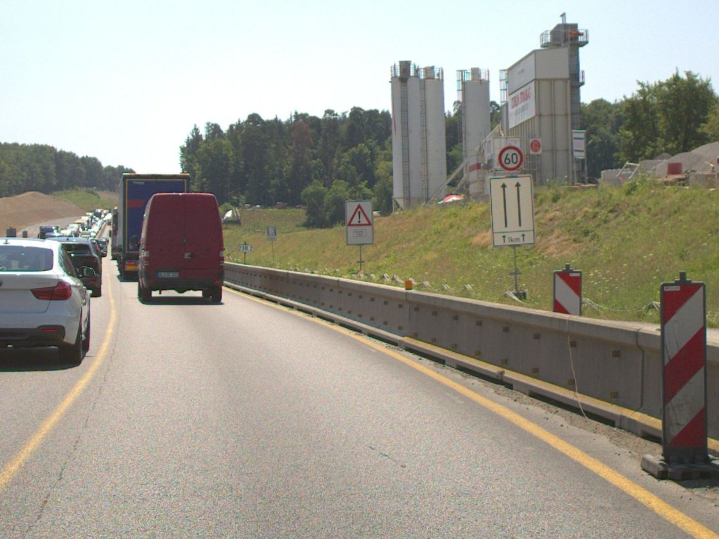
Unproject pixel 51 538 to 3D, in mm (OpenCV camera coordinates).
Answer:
(-1554, 1344, 9913)

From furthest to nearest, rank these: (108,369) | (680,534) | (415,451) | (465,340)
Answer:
(465,340) → (108,369) → (415,451) → (680,534)

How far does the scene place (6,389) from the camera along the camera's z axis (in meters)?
19.6

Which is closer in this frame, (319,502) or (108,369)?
(319,502)

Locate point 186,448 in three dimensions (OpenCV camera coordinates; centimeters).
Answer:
(-125, 128, 1426)

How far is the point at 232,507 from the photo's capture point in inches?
439

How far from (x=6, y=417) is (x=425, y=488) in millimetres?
5646

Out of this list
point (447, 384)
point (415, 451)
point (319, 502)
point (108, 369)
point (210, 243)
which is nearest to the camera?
point (319, 502)

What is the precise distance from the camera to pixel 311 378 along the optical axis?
68.7ft

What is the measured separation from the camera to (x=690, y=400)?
12441 millimetres

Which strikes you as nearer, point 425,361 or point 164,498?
point 164,498

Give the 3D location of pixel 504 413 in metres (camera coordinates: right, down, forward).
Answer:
(1.25, 1.23, 17.13)

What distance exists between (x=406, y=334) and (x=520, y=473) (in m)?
15.7

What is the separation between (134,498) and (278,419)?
4942 mm

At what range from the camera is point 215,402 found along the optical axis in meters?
18.2

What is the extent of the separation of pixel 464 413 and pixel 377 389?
8.51 ft

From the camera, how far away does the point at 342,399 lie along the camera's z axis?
1845 cm

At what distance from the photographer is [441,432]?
15.4 metres

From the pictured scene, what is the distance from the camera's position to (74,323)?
72.0ft

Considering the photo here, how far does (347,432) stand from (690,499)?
4.32 metres

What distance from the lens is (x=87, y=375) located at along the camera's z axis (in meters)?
21.4

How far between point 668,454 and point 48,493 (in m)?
4.54

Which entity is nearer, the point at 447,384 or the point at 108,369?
the point at 447,384
